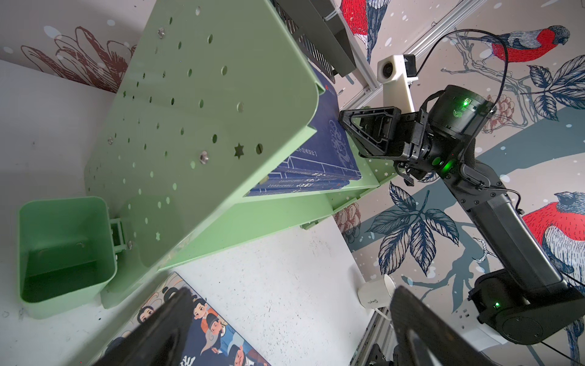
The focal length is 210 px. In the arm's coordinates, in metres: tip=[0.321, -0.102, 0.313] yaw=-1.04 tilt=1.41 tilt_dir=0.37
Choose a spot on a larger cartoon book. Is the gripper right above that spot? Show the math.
Larger cartoon book: at (215, 329)
Where the gripper would land: below the picture
Offset right in the picture ≈ 0.102 m
Offset up in the picture ≈ 0.068 m
Picture right, in the arm's axes = (cos(yaw), sin(yaw)) = (cos(-1.04), sin(-1.04)) = (0.506, -0.862)
Picture up, in the arm's axes = (-sin(yaw), cos(yaw)) = (0.862, 0.506)
Move = offset right × picture right + offset up × picture up = 0.102 × (0.506, -0.862) + 0.068 × (0.862, 0.506) = (0.110, -0.054) m
New position = tip + move = (0.321, -0.102) + (0.110, -0.054) = (0.431, -0.156) m
Distance to move = √(0.110² + (-0.054)²) = 0.123 m
Lined up (within 0.02 m)? 0.123 ≥ 0.02, so no
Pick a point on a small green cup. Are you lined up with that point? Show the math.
Small green cup: at (63, 250)
Where the gripper would land: below the picture
Offset right in the picture ≈ -0.117 m
Offset up in the picture ≈ 0.107 m
Picture right, in the arm's axes = (cos(yaw), sin(yaw)) = (cos(-1.04), sin(-1.04)) = (0.506, -0.862)
Picture up, in the arm's axes = (-sin(yaw), cos(yaw)) = (0.862, 0.506)
Move = offset right × picture right + offset up × picture up = -0.117 × (0.506, -0.862) + 0.107 × (0.862, 0.506) = (0.033, 0.155) m
New position = tip + move = (0.321, -0.102) + (0.033, 0.155) = (0.354, 0.053) m
Distance to move = √(0.033² + 0.155²) = 0.158 m
Lined up (within 0.02 m)? 0.158 ≥ 0.02, so no
